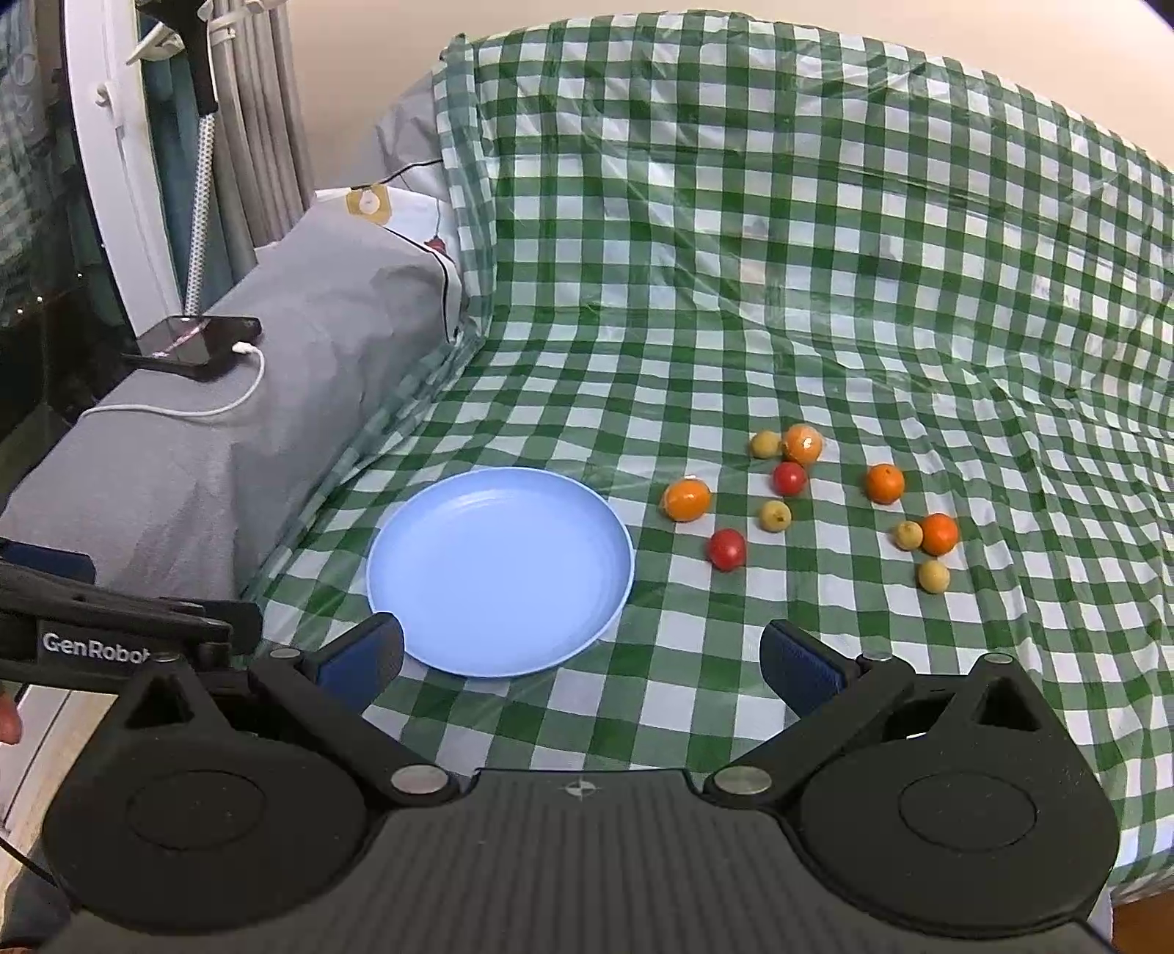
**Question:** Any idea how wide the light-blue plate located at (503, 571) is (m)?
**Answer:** 0.197 m

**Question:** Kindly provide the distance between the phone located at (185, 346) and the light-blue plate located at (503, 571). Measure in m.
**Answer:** 0.335 m

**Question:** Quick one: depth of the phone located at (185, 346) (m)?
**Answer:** 0.363 m

